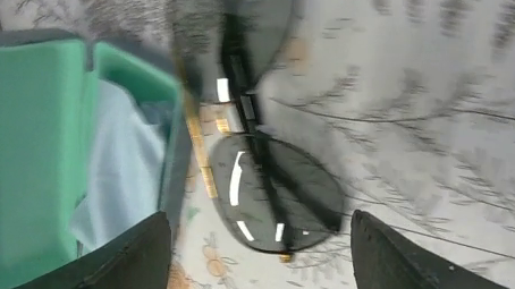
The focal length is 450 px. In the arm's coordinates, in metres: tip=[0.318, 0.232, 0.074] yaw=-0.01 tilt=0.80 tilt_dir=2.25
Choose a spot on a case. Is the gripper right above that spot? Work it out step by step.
Case: at (20, 100)
Going straight down, the gripper lands at: (334, 177)
Offset right in the picture ~ -0.143 m
Offset up in the picture ~ 0.032 m
Picture right, in the arm's axes = (cos(yaw), sin(yaw)) = (cos(-0.01), sin(-0.01)) = (1.000, -0.010)
Picture up, in the arm's axes = (-sin(yaw), cos(yaw)) = (0.010, 1.000)
Move = offset right * picture right + offset up * picture up = -0.143 * (1.000, -0.010) + 0.032 * (0.010, 1.000) = (-0.143, 0.033) m
Target = tip + move = (0.318, 0.232) + (-0.143, 0.033) = (0.175, 0.265) m
Length of the move = sqrt((-0.143)**2 + 0.033**2) = 0.147 m
Lined up (within 0.02 m)? 0.147 >= 0.02, so no
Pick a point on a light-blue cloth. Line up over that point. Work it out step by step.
Light-blue cloth: at (128, 142)
Going straight down, the gripper lands at: (334, 177)
Offset right in the picture ~ -0.106 m
Offset up in the picture ~ 0.008 m
Picture right, in the arm's axes = (cos(yaw), sin(yaw)) = (cos(-0.01), sin(-0.01)) = (1.000, -0.010)
Picture up, in the arm's axes = (-sin(yaw), cos(yaw)) = (0.010, 1.000)
Move = offset right * picture right + offset up * picture up = -0.106 * (1.000, -0.010) + 0.008 * (0.010, 1.000) = (-0.106, 0.009) m
Target = tip + move = (0.318, 0.232) + (-0.106, 0.009) = (0.212, 0.241) m
Length of the move = sqrt((-0.106)**2 + 0.009**2) = 0.106 m
Lined up already (within 0.02 m)? 0.106 >= 0.02, so no
